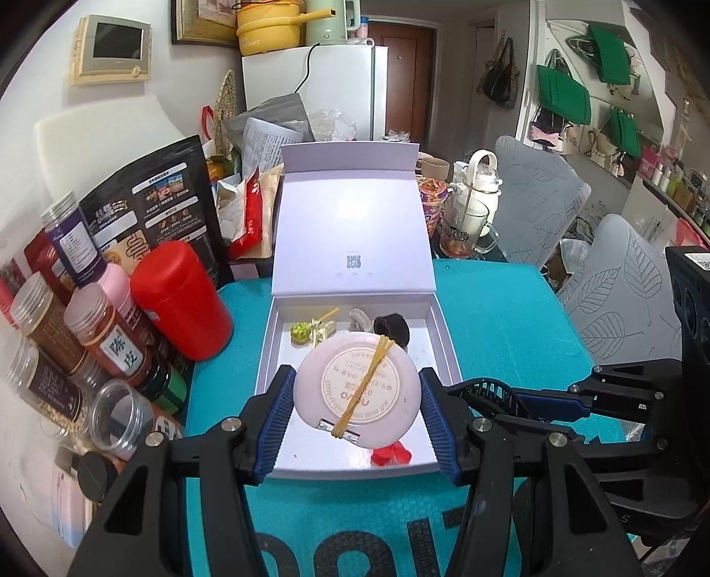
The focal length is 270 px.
<question>How far does the camera sit from the spot at pixel (299,141)? Round it.</question>
<answer>47 centimeters.</answer>
<question>please estimate depth for the spot at pixel (316,498)
Round it.</question>
<answer>23 centimeters.</answer>
<question>Can you tell me which is farther away, the spot at pixel (283,512) or the spot at pixel (486,270)?</question>
<answer>The spot at pixel (486,270).</answer>
<question>How much distance separates the camera from the spot at pixel (477,340)? Round it.</question>
<answer>37 centimeters.</answer>
<question>Let me know the depth of the spot at pixel (493,346). Round it.</question>
<answer>36 centimeters.</answer>
